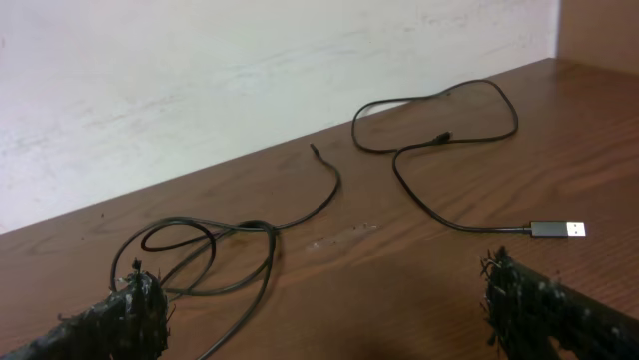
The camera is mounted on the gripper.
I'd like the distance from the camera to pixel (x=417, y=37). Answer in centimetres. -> About 57.2 centimetres from the camera.
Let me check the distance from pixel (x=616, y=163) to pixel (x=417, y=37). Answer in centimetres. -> My estimate is 35.7 centimetres.
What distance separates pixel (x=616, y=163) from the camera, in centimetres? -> It's roughly 34.2 centimetres from the lens.
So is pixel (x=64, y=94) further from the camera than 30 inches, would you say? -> No
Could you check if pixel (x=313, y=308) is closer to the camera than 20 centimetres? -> No
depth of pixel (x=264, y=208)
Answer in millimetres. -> 452 millimetres from the camera.
